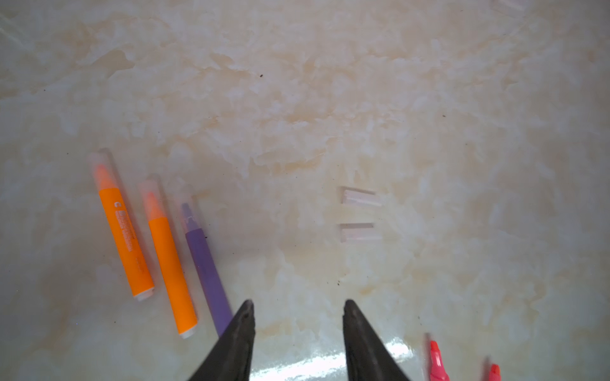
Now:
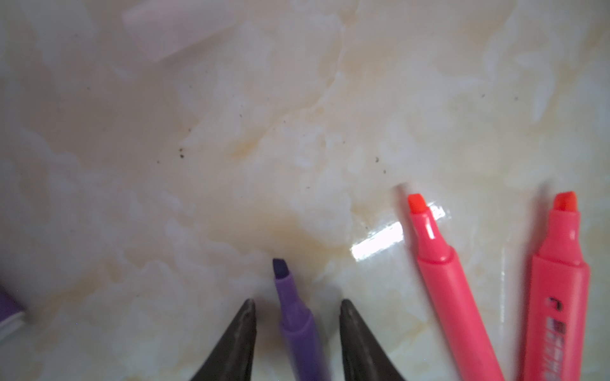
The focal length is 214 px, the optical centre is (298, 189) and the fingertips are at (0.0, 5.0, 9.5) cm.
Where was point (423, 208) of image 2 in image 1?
[436, 349]
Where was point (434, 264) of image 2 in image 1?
[439, 380]
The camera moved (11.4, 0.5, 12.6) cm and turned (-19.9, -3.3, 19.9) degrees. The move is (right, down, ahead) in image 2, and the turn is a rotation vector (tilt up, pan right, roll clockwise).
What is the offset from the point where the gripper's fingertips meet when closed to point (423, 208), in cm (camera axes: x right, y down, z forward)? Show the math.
Match in image 1: (436, 349)
Lens distortion: small
Without the rotation = (436, 349) rotated by (19.9, 3.3, -19.9) degrees = (464, 210)
Shift in x = 464 − 423 = 41 px
Pixels from centre = 464 − 298 = 166 px
Depth = (focal length × move right − pixels from centre × move ahead) ÷ shift = (214 × 11.4 − 166 × 12.6) ÷ 41 = (2439.6 − 2091.6) ÷ 41 = 348 ÷ 41 = 8.5 cm
Right of the camera = (x − centre x) × depth ÷ focal length = (423 − 298) × 8.5 ÷ 214 = 5.0 cm
Down from the camera = (y − centre y) × depth ÷ focal length = (208 − 189) × 8.5 ÷ 214 = 0.8 cm
From the fingertips = (right, down, depth) − fingertips = (5.0, 0.8, 8.5) − (0.0, 5.0, 9.5) = (5.0, -4.2, -1.0) cm
Is that point where the fingertips would close? no
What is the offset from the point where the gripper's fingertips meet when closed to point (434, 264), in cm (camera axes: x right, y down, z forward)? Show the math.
Match in image 1: (439, 380)
Lens distortion: small
Without the rotation = (439, 380) rotated by (19.9, 3.3, -19.9) degrees = (469, 232)
Shift in x = 469 − 434 = 35 px
Pixels from centre = 469 − 298 = 171 px
Depth = (focal length × move right − pixels from centre × move ahead) ÷ shift = (214 × 11.4 − 171 × 12.6) ÷ 35 = (2439.6 − 2154.6) ÷ 35 = 285 ÷ 35 = 8.1 cm
Right of the camera = (x − centre x) × depth ÷ focal length = (434 − 298) × 8.1 ÷ 214 = 5.1 cm
Down from the camera = (y − centre y) × depth ÷ focal length = (264 − 189) × 8.1 ÷ 214 = 2.8 cm
From the fingertips = (right, down, depth) − fingertips = (5.1, 2.8, 8.1) − (0.0, 5.0, 9.5) = (5.1, -2.2, -1.4) cm
Is that point where the fingertips would close? no
